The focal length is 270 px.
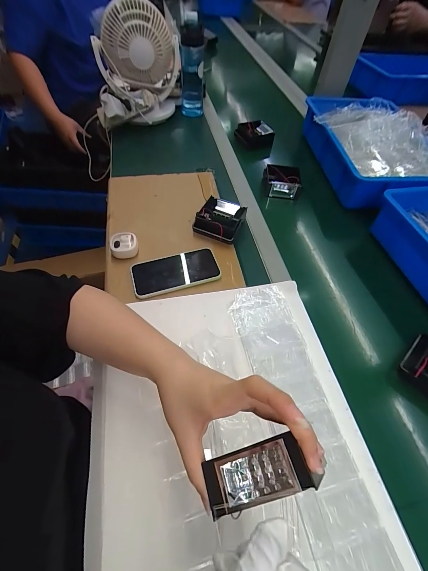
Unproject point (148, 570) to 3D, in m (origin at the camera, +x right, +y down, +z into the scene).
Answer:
(-0.070, 0.302, 0.288)

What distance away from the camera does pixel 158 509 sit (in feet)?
1.04

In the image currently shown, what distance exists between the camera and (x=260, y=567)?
0.585ft

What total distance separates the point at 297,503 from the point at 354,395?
0.47m

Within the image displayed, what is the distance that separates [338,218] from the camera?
692 mm

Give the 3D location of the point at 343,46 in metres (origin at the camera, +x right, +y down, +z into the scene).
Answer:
(0.426, -0.786, 0.893)

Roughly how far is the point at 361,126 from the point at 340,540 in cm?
82.3

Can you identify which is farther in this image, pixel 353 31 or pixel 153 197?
pixel 353 31

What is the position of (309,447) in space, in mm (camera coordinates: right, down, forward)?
(71, 119, 200)

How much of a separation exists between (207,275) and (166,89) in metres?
0.61

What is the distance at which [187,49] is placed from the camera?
0.86 meters

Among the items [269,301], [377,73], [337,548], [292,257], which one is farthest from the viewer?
[377,73]

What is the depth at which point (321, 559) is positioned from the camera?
0.29m

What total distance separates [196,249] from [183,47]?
0.76 metres

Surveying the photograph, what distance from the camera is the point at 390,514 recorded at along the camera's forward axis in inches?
12.71

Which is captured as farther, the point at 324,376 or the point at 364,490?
the point at 324,376

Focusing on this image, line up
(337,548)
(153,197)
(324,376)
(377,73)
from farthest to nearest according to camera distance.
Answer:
(377,73) > (153,197) > (324,376) > (337,548)

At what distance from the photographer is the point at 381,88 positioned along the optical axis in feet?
3.37

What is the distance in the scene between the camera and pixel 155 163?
95.3 cm

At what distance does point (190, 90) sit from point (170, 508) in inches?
44.23

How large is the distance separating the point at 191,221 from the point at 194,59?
689 millimetres

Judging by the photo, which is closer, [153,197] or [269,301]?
[269,301]

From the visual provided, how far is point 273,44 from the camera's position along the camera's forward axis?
213.3 cm
